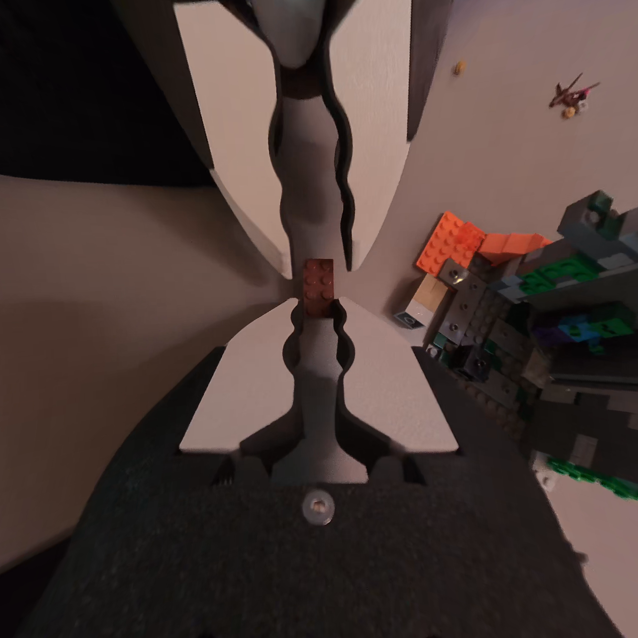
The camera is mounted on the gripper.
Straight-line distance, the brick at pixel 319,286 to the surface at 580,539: 22.9 centimetres.
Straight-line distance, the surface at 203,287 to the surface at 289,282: 4.9 centimetres.
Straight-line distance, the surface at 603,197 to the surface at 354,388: 13.8 centimetres.
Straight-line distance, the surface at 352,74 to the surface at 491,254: 14.0 centimetres.
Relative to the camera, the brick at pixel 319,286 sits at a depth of 14.1 centimetres.
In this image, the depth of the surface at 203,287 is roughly 15.1 centimetres.
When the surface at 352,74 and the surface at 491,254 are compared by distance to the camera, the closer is the surface at 352,74.
